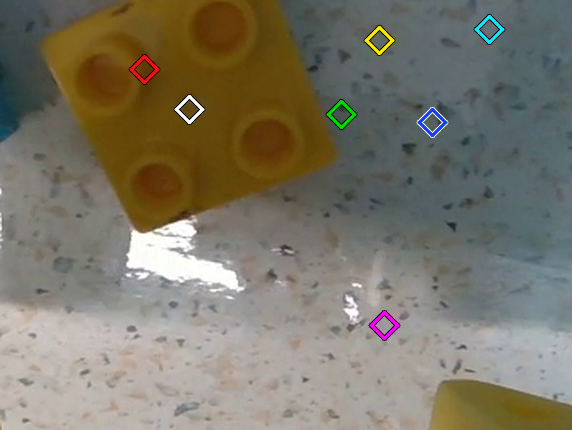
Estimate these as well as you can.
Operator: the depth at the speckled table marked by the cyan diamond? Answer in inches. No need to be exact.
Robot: Roughly 4 inches.
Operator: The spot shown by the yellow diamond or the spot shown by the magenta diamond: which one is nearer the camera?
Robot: That's the spot shown by the yellow diamond.
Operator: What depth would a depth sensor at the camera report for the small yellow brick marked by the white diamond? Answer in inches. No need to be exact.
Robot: It's 3 inches away.
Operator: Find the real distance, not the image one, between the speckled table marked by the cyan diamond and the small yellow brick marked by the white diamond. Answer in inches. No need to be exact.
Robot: Best guess: 2 inches.
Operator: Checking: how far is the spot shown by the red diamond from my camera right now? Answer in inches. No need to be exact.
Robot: The spot shown by the red diamond sits about 3 inches away.
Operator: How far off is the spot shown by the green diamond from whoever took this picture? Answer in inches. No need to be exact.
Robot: I'd say 4 inches.
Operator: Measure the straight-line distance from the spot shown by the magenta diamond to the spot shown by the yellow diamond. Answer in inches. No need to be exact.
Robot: About 2 inches.
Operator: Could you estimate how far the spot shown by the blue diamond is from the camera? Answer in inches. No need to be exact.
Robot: Close to 4 inches.
